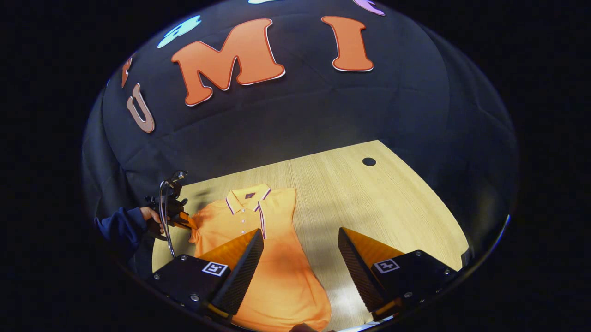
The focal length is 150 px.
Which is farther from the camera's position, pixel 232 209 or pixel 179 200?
pixel 179 200

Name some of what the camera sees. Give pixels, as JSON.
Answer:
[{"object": "dark blue sleeve", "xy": [117, 228]}]

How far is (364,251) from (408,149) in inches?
30.91

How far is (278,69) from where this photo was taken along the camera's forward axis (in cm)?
33.8

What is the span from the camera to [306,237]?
1.094 ft

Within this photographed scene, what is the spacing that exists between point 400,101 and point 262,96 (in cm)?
54.4

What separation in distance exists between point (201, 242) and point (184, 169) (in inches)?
16.99

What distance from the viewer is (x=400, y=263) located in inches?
2.22

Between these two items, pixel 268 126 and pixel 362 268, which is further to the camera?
pixel 268 126

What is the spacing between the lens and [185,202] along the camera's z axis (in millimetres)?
520

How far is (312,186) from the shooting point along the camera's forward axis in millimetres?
482

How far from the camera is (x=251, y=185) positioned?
54.4cm

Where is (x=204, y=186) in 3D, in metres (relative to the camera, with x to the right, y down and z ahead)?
(-0.433, 0.086, 0.602)

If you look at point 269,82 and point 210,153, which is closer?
point 269,82

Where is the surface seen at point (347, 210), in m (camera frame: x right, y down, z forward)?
(0.138, 0.126, 0.374)

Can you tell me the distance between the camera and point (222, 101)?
0.387 metres

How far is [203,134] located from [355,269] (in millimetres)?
599

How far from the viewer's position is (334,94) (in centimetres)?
42.5
